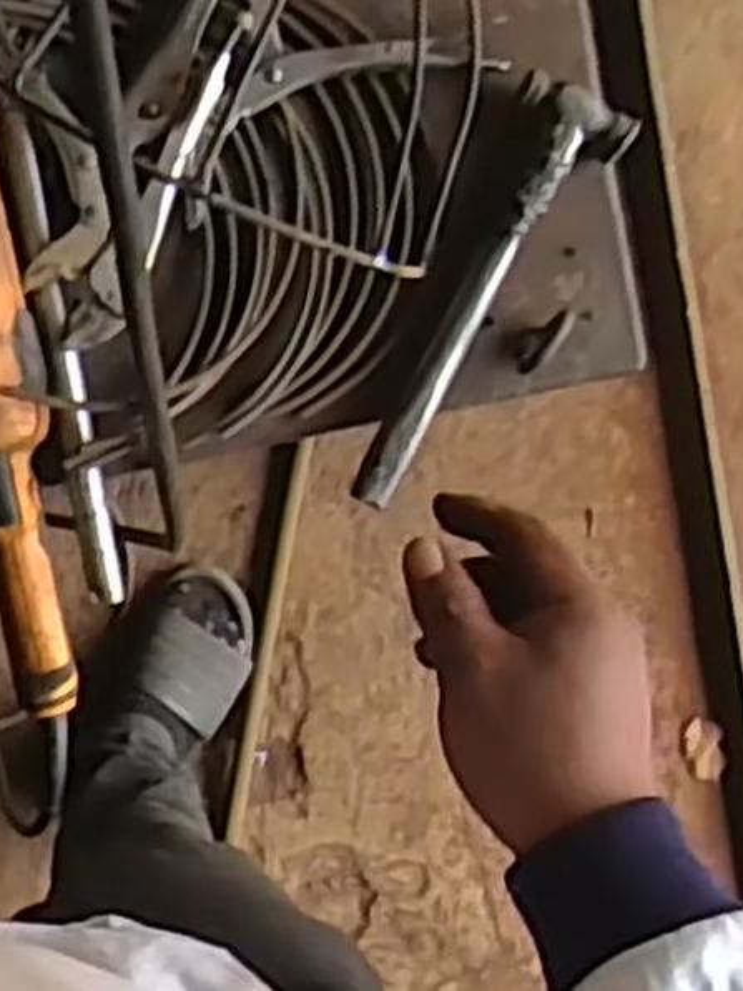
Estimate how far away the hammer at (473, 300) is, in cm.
67.4
